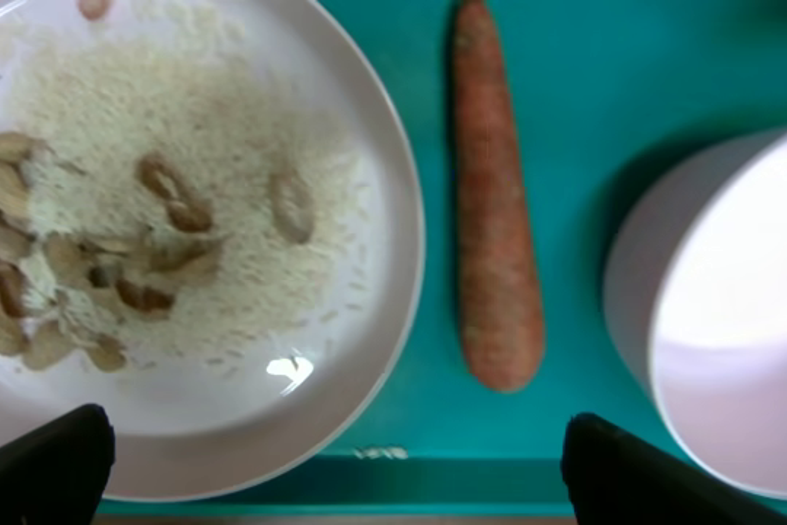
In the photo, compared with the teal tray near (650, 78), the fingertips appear lower.
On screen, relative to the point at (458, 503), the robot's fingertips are higher.
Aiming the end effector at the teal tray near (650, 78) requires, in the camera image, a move up.
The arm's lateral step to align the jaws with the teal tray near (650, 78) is 4.2 inches to the right.
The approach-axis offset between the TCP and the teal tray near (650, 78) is 4.0 inches.
